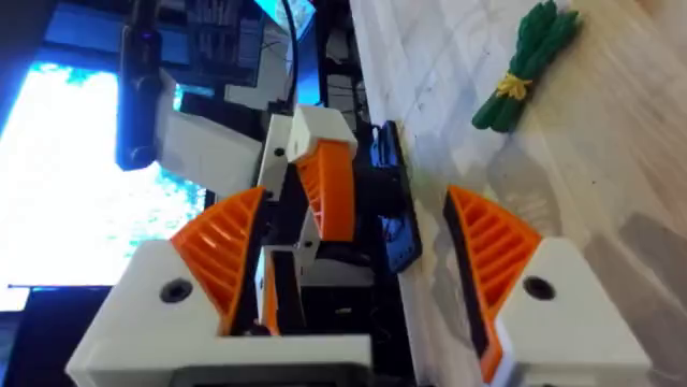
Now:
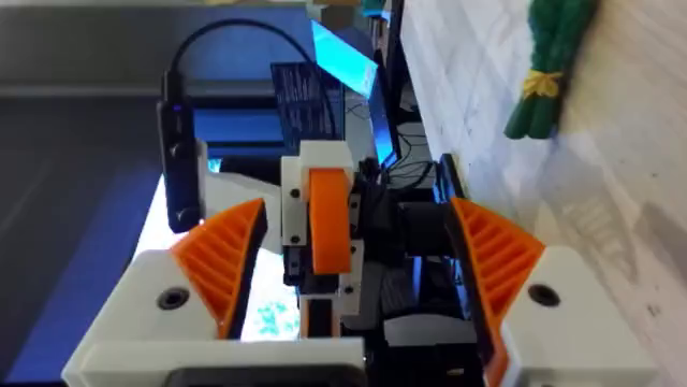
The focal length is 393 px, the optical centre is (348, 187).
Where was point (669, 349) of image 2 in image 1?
hidden
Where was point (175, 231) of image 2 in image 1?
[124, 169]
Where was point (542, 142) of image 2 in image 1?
[499, 135]
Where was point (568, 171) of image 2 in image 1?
[518, 164]
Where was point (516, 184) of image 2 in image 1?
[465, 166]
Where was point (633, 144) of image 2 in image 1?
[581, 155]
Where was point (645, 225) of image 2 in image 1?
[578, 219]
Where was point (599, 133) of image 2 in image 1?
[553, 140]
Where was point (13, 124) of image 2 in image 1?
out of view
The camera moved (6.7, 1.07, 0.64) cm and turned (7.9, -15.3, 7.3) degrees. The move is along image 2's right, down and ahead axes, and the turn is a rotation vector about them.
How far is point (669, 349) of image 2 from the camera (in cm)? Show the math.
Same point in image 1: hidden, so can't triangulate
Depth by eye: about 18.8 cm
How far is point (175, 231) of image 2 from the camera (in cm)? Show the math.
Same point in image 1: (124, 169)
Lens distortion: small
With the camera's turn undone = (124, 169) rotated by (-7.9, 15.3, -7.3) degrees = (249, 242)
Parallax in x = 249 - 175 = 74 px
Pixels from centre = 249 - 348 = -99 px
Depth = (focal length * move right - pixels from centre * move ahead) / parallax = (393 * 6.7 - (-99) * 0.64) / 74 = (2633.1 - (-63.36)) / 74 = 2696.46 / 74 = 36.4 cm
